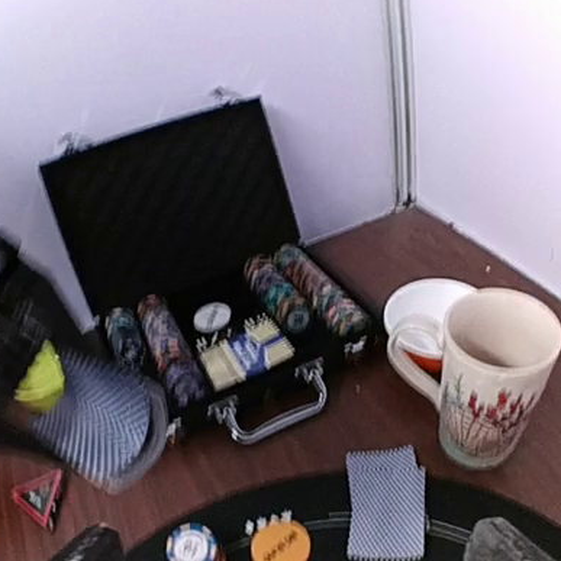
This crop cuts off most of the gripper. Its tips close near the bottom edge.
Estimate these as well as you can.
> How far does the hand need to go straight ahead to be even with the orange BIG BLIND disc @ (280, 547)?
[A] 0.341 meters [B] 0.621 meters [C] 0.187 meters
[C] 0.187 meters
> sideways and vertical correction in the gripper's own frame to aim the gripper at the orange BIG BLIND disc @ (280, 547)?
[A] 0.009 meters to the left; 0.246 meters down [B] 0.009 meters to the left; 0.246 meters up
[A] 0.009 meters to the left; 0.246 meters down
